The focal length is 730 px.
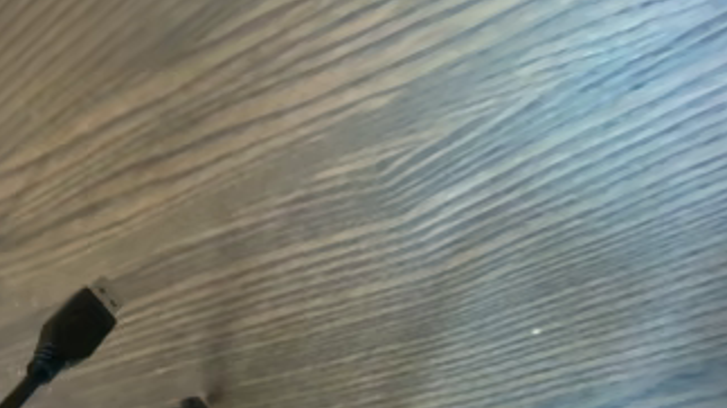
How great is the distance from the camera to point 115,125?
30.5 centimetres

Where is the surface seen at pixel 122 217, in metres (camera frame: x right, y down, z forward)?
(-0.104, 0.006, 0.307)

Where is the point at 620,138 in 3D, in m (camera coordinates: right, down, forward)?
(0.075, -0.019, 0.223)

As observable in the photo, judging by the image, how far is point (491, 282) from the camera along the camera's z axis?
0.242 metres

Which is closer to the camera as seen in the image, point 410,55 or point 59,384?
point 410,55

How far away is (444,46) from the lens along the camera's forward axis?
24.2 centimetres

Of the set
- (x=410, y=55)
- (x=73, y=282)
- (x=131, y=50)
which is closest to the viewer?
(x=410, y=55)

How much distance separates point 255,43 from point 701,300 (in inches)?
6.76

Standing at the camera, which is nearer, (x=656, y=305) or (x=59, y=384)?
(x=656, y=305)

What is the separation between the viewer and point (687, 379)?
8.69 inches

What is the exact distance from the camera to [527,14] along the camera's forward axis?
9.08 inches

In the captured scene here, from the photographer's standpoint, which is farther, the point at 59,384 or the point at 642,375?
the point at 59,384

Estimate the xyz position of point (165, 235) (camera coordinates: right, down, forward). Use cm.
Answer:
(-8.3, 1.3, 29.8)

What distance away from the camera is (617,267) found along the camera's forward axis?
0.743 feet

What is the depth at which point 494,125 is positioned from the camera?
23.8 cm

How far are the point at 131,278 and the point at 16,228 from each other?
0.244 ft

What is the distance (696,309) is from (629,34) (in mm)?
82

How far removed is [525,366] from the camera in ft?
0.788

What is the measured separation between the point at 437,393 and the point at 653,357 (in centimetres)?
7.0

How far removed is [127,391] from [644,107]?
23.5cm

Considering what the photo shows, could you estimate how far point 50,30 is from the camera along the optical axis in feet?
1.039

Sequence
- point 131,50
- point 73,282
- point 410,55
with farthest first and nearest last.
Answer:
point 73,282 → point 131,50 → point 410,55

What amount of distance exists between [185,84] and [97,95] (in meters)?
0.049
